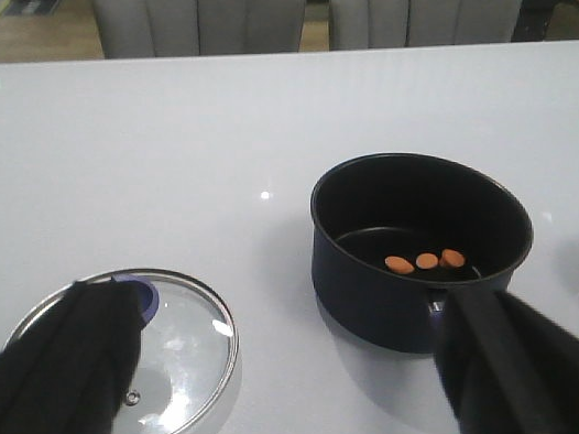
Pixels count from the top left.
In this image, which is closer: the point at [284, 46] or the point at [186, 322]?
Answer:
Looking at the point at [284, 46] and the point at [186, 322], what sits nearer the lens is the point at [186, 322].
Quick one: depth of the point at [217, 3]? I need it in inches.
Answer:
The camera's distance to the point at [217, 3] comes out to 48.4 inches.
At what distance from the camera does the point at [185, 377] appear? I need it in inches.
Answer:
Measured from the camera, the point at [185, 377] is 15.9 inches away.
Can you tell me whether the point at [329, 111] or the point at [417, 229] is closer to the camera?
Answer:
Of the point at [329, 111] and the point at [417, 229], the one in front from the camera's view is the point at [417, 229].
